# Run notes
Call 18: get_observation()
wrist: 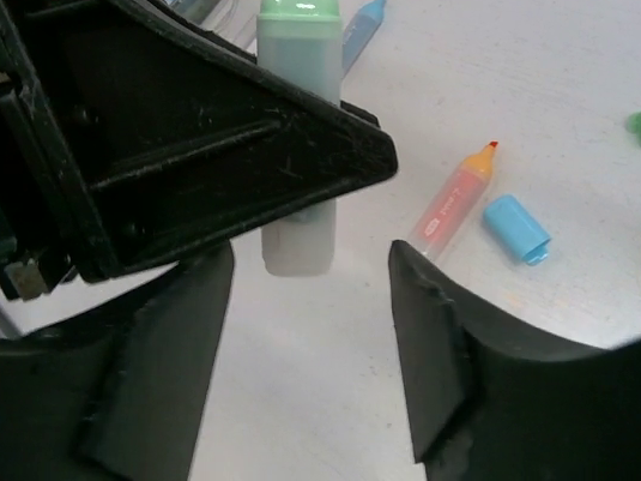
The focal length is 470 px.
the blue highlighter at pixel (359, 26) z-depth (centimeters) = 40.5
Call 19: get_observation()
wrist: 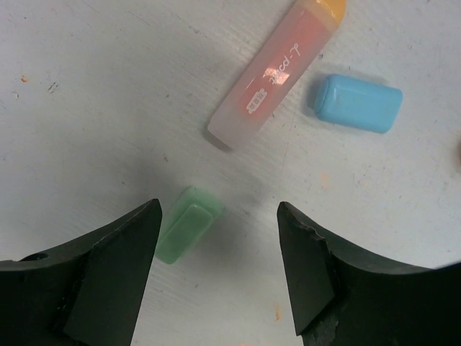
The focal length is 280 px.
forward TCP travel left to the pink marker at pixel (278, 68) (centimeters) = 4.3
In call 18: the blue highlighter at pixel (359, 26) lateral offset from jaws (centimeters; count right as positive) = 3.0
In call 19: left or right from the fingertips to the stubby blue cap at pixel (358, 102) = right
